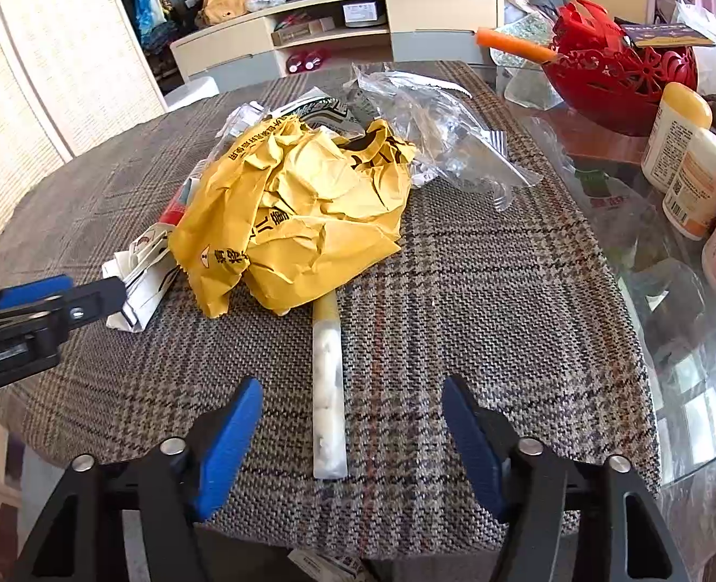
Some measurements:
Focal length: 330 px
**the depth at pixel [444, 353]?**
Around 14.9 cm.

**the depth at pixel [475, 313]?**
Around 15.8 cm.

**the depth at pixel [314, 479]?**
Around 12.3 cm.

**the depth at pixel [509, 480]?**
Around 6.3 cm.

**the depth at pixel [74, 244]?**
Around 26.8 cm.

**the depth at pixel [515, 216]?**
Around 19.4 cm.

